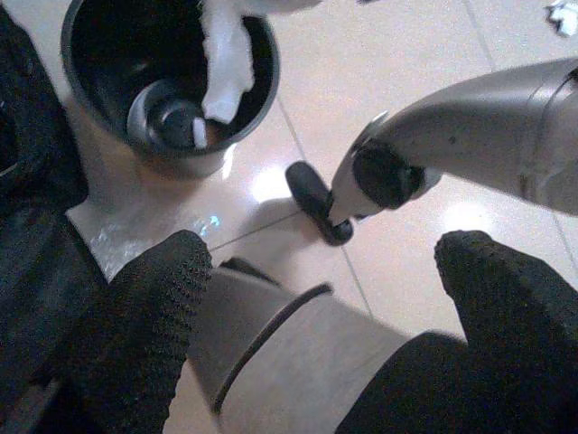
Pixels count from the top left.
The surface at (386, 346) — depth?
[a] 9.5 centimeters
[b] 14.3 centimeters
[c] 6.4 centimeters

[b] 14.3 centimeters

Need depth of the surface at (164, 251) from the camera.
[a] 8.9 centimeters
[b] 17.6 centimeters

[a] 8.9 centimeters

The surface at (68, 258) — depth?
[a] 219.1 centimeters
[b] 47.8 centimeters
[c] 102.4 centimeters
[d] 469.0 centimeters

[b] 47.8 centimeters

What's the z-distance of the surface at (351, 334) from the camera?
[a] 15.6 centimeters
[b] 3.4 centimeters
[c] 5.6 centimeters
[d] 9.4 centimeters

[a] 15.6 centimeters

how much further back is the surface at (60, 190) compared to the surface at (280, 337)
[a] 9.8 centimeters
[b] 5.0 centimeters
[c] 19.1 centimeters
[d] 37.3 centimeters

[d] 37.3 centimeters

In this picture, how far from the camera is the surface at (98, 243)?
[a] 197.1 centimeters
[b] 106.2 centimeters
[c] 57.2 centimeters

[c] 57.2 centimeters

